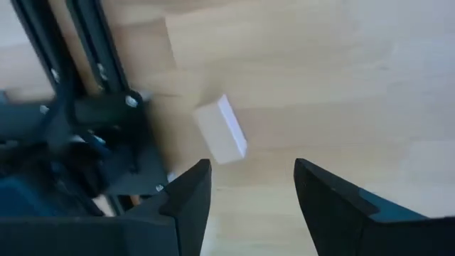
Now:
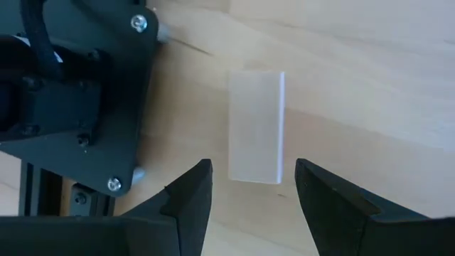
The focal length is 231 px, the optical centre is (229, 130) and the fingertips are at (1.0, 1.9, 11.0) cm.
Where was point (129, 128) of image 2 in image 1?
[153, 157]
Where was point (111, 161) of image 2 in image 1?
[152, 176]
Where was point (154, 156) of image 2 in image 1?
[175, 163]
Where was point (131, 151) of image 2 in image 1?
[160, 167]
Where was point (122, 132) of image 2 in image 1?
[151, 161]
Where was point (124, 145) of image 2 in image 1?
[155, 167]
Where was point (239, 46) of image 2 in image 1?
[193, 86]
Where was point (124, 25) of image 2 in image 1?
[123, 106]
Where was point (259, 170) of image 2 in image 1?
[230, 154]
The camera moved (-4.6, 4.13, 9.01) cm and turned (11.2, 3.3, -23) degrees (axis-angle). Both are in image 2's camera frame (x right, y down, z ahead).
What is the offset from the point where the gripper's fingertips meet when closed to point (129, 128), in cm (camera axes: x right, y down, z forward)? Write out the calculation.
In image 1: (153, 157)
Lens distortion: small
With the camera's turn undone = (153, 157) rotated by (-11.2, -3.3, 23) degrees = (122, 167)
Disparity in y = 167 - 128 = 39 px
Pixels from centre = 167 - 130 = 37 px
Depth = (focal length * move down - pixels from centre * move ahead) / disparity = (231 * 4.13 - 37 * 9.01) / 39 = (954.03 - 333.37) / 39 = 620.66 / 39 = 15.9 cm
Right of the camera = (x - centre x) * depth / focal length = (129 - 229) * 15.9 / 231 = -6.9 cm
Down from the camera = (y - centre y) * depth / focal length = (128 - 130) * 15.9 / 231 = -0.1 cm
From the fingertips = (right, down, depth) - fingertips = (-6.9, -0.1, 15.9) - (1.0, 1.9, 11.0) = (-7.9, -2.0, 4.9) cm
If I closed now, would that point be between the fingertips? no
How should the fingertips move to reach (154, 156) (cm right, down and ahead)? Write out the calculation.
In image 1: (175, 163)
Lens distortion: small
With the camera's turn undone = (175, 163) rotated by (-11.2, -3.3, 23) degrees = (140, 182)
Disparity in y = 182 - 156 = 26 px
Pixels from centre = 182 - 130 = 52 px
Depth = (focal length * move down - pixels from centre * move ahead) / disparity = (231 * 4.13 - 52 * 9.01) / 26 = (954.03 - 468.52) / 26 = 485.51 / 26 = 18.7 cm
Right of the camera = (x - centre x) * depth / focal length = (154 - 229) * 18.7 / 231 = -6.1 cm
Down from the camera = (y - centre y) * depth / focal length = (156 - 130) * 18.7 / 231 = 2.1 cm
From the fingertips = (right, down, depth) - fingertips = (-6.1, 2.1, 18.7) - (1.0, 1.9, 11.0) = (-7.1, 0.2, 7.7) cm
If I closed now, would that point be between the fingertips? no
